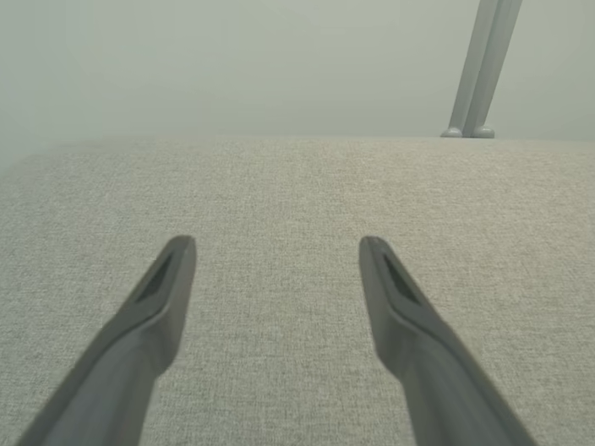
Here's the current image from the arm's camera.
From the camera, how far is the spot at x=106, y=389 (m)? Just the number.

0.07

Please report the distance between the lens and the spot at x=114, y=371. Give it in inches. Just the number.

3

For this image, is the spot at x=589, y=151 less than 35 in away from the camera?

yes

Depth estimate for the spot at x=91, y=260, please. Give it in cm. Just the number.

26

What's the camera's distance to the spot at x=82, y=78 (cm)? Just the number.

64

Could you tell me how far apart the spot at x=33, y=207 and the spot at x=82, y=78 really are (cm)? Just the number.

42

